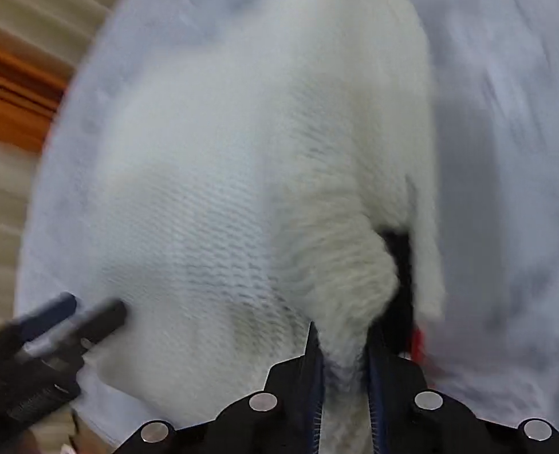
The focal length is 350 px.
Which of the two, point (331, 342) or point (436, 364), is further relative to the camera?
point (436, 364)

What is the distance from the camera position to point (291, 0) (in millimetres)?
141

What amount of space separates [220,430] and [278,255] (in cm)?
6.0

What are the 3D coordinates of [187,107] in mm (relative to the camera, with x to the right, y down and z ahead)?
(-56, -69, 196)

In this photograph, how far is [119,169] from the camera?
22.6 cm

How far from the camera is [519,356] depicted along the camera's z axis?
113 millimetres

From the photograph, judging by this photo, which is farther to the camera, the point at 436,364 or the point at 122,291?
the point at 122,291

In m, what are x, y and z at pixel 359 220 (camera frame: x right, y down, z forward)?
(0.025, -0.002, 0.112)

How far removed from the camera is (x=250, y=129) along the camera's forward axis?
0.148m

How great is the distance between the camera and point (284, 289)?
4.59 inches

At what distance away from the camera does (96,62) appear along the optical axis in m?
0.679

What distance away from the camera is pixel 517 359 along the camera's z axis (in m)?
0.113

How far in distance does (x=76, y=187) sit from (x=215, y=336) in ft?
1.422

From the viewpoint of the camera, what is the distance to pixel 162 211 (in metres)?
0.181

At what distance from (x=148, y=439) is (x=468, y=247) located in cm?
14.2

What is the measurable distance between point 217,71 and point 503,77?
6.22 inches

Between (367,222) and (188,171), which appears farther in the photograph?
(188,171)

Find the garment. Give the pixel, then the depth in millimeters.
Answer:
(240, 182), 144 millimeters
